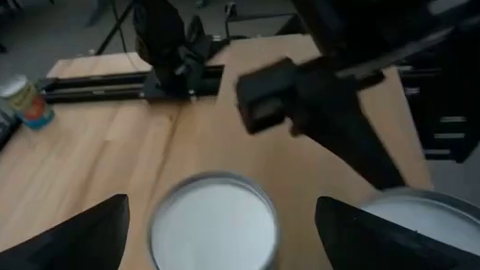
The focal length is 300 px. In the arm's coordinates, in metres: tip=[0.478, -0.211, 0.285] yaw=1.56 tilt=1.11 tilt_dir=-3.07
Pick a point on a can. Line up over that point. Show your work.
Can: pixel (213, 228)
Going straight down, the gripper lands at: (239, 259)
Offset right in the image ≈ -0.012 m
Offset up in the image ≈ 0.018 m
Image right, in the arm's axes = (cos(yaw), sin(yaw)) = (cos(1.56), sin(1.56)) = (0.011, 1.000)
Image up, in the arm's axes = (-sin(yaw), cos(yaw)) = (-1.000, 0.011)
Move = offset right · image right + offset up · image up = -0.012 · (0.011, 1.000) + 0.018 · (-1.000, 0.011) = (-0.018, -0.012) m
New position = tip + move = (0.478, -0.211) + (-0.018, -0.012) = (0.460, -0.223) m
Distance to move = √((-0.018)² + (-0.012)²) = 0.022 m
Lined up before the move (within 0.02 m)? 0.022 ≥ 0.02, so no
